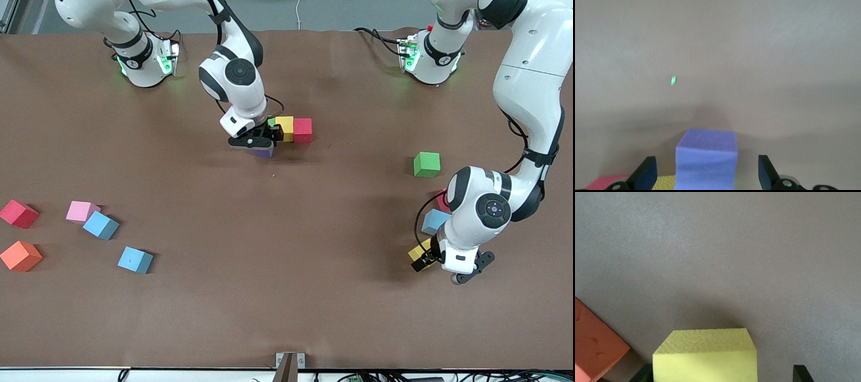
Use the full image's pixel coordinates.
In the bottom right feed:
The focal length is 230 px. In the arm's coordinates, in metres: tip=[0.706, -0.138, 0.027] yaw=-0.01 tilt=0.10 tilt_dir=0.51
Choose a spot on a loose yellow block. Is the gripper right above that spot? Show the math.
Loose yellow block: at (706, 379)
Where the gripper would land: (725, 379)
Offset right in the image ~ -0.011 m
Offset up in the image ~ 0.014 m
Image right, in the arm's axes = (cos(yaw), sin(yaw)) = (cos(-0.01), sin(-0.01)) = (1.000, -0.010)
Image up, in the arm's axes = (-sin(yaw), cos(yaw)) = (0.010, 1.000)
Move = offset right * image right + offset up * image up = -0.011 * (1.000, -0.010) + 0.014 * (0.010, 1.000) = (-0.011, 0.014) m
Goal = tip + move = (0.706, -0.138) + (-0.011, 0.014) = (0.695, -0.124) m
Distance to move = sqrt((-0.011)**2 + 0.014**2) = 0.018 m
Lined up (within 0.02 m)? 0.018 < 0.02, so yes
